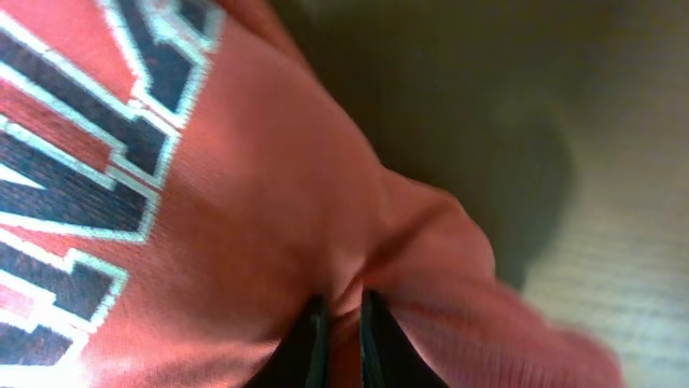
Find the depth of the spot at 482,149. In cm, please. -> About 10 centimeters from the camera.
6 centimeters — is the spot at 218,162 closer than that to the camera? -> No
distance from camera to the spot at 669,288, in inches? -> Approximately 4 inches.
